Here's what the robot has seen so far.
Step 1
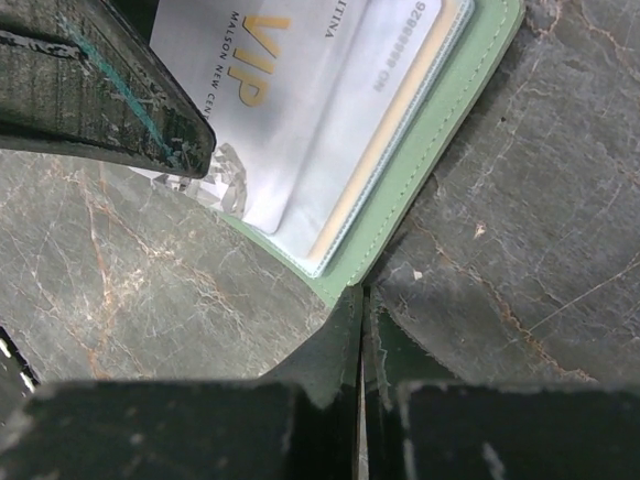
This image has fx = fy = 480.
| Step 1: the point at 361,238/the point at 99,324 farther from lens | the point at 99,324 |
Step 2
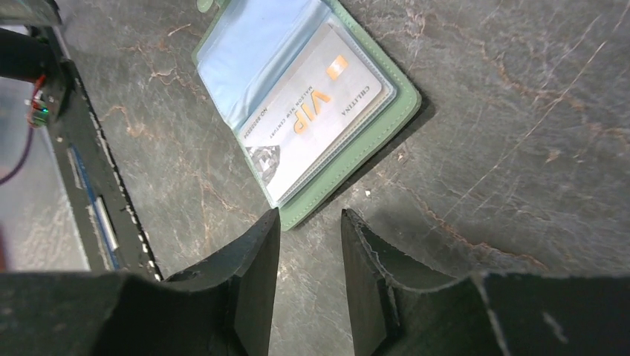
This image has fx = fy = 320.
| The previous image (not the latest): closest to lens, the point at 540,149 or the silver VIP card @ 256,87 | the point at 540,149 |
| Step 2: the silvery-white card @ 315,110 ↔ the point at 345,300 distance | 10 centimeters |
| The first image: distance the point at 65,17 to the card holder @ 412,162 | 9 centimeters |
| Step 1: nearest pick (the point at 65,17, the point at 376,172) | the point at 65,17 |
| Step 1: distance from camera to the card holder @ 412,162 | 14 centimeters |
